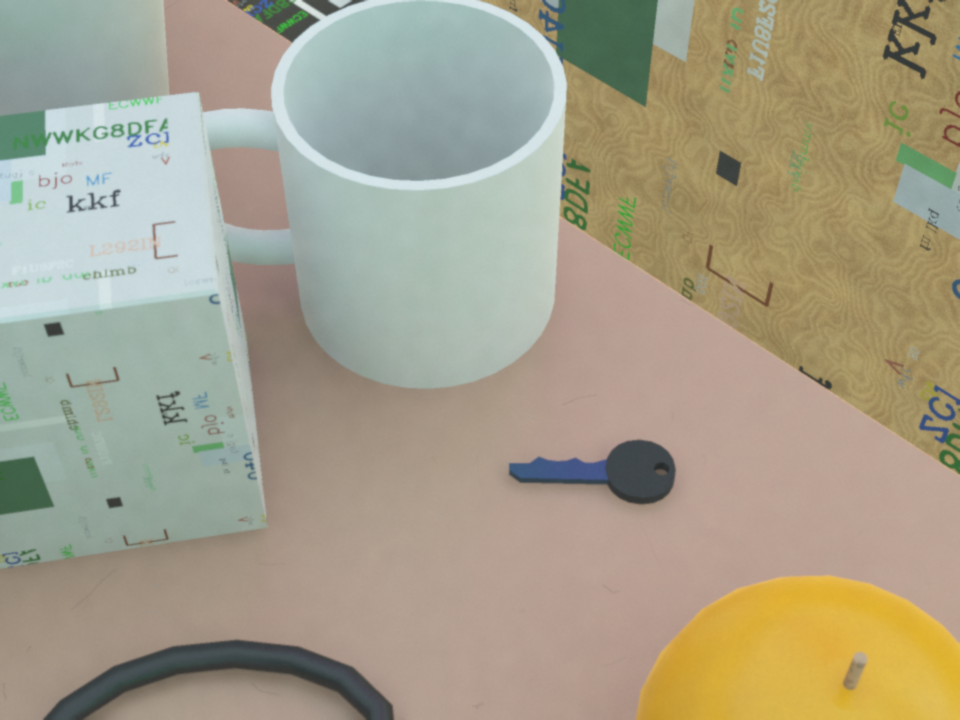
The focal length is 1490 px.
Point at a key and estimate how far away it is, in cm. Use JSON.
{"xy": [614, 471], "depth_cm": 38.6}
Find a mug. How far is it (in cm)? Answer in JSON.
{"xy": [414, 244], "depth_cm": 36.3}
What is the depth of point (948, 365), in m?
0.856
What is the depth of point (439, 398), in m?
0.406
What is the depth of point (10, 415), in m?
0.326
